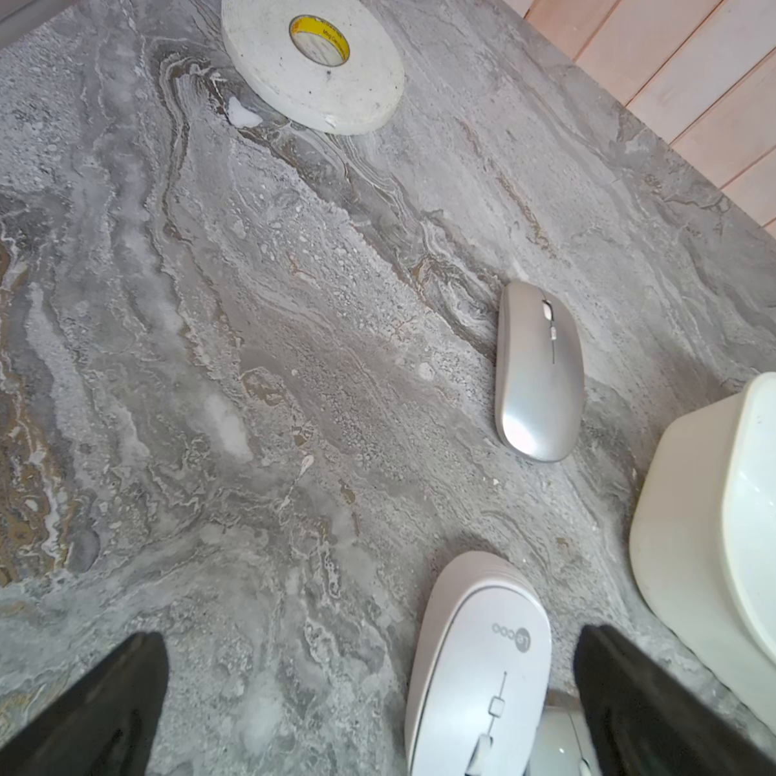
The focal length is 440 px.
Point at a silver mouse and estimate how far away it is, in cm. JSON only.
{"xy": [539, 370], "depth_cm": 24.7}
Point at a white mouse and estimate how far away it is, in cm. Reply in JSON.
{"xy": [479, 683], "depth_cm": 17.7}
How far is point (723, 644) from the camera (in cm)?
21.6
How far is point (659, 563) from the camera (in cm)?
23.4
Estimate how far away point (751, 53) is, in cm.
38.8
